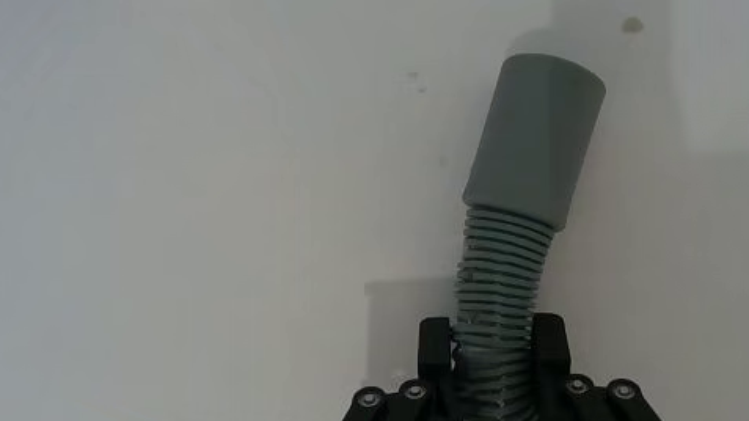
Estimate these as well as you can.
Operator: What's your best estimate of how long the plain grey cuff is (cm)? Tell me briefly.
Robot: That's around 3.8 cm.
Operator: Estimate the distance between the camera and the plain grey cuff. (in cm) Tell me briefly.
Robot: Somewhere near 14.4 cm.
Operator: Does a 5.7 cm opening suffice to grasp the plain grey cuff across its width? Reply YES or NO.
Robot: YES
